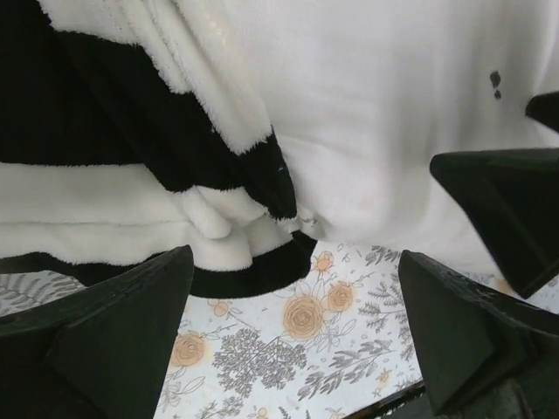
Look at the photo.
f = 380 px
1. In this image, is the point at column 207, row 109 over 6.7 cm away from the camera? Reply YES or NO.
YES.
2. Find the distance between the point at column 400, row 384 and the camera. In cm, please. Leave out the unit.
37.8
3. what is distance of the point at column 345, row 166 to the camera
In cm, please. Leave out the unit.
19.5
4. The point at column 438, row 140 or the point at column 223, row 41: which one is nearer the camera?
point at column 223, row 41
